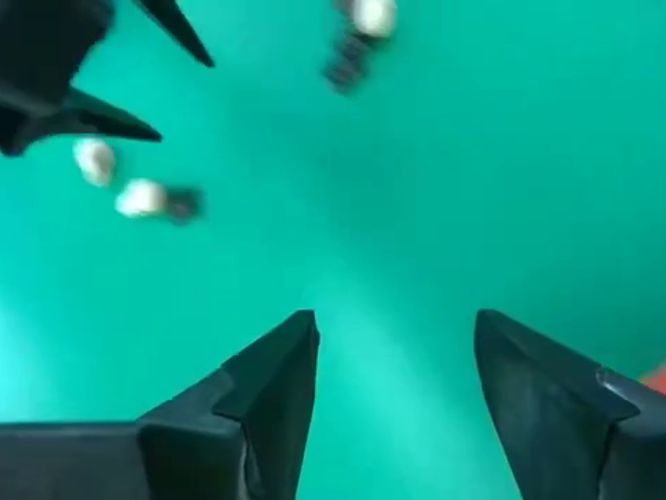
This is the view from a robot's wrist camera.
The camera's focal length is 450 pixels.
Work out how far pixel [17, 113] is from the camera's viewpoint. In mm, please. No need to be exact. Tell me briefly. Measured from the camera, pixel [17, 113] is 204 mm away.
From the camera, how far is pixel [182, 214]? In mm, please. No need to be exact. Tell me briefly. The scene depth at pixel [182, 214] is 310 mm.
How much farther from the camera is pixel [315, 40] than pixel [380, 234]? In mm, please. No need to be exact. Answer in a sentence. The front-to-back separation from pixel [380, 234] back to pixel [315, 40] is 50 mm.
i need the depth for pixel [350, 427]
In mm, please. No need to be exact. Tell me briefly. Measured from the camera, pixel [350, 427] is 233 mm away.
What is the depth value of pixel [207, 475]? In mm, please. No need to be exact. Tell me briefly. The range from the camera to pixel [207, 475] is 49 mm.
please estimate depth for pixel [580, 225]
In mm, please. No need to be exact. Answer in a sentence. The distance between the camera and pixel [580, 225] comes out to 216 mm.
how far is pixel [350, 427] from pixel [580, 225] in real life
In mm, please. No need to be exact. Answer in a sentence. The segment joining pixel [580, 225] and pixel [350, 427] has a length of 155 mm.
